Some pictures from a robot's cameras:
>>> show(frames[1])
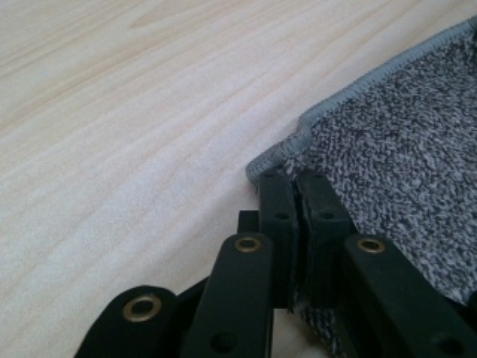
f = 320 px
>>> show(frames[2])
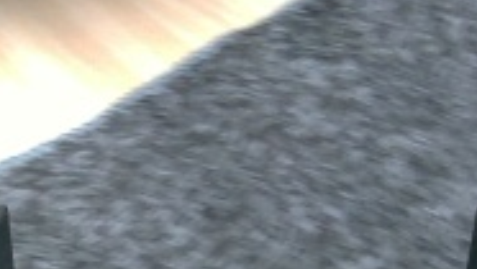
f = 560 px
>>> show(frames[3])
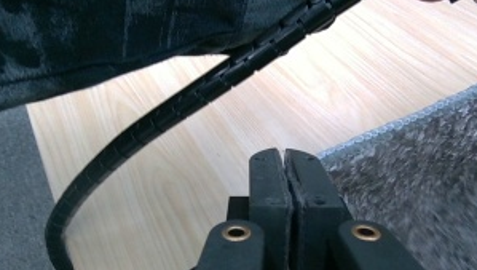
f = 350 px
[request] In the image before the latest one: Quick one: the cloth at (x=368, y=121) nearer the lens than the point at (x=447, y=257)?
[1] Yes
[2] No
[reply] 2
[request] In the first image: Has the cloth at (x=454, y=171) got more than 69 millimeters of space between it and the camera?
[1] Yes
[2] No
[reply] 1
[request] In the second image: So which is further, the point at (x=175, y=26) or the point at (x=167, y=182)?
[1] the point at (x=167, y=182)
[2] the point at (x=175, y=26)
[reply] 2
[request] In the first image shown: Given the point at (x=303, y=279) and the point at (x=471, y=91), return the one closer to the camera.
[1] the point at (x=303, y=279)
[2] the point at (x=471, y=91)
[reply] 1
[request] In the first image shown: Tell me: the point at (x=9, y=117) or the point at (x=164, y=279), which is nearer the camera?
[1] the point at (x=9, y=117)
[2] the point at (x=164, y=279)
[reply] 2
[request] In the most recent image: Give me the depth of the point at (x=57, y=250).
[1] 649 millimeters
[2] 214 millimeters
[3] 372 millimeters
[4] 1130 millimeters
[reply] 2
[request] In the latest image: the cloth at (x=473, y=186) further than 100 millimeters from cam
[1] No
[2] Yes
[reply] 2
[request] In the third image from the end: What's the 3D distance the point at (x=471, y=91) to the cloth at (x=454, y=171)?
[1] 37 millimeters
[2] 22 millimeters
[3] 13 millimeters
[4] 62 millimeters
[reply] 1
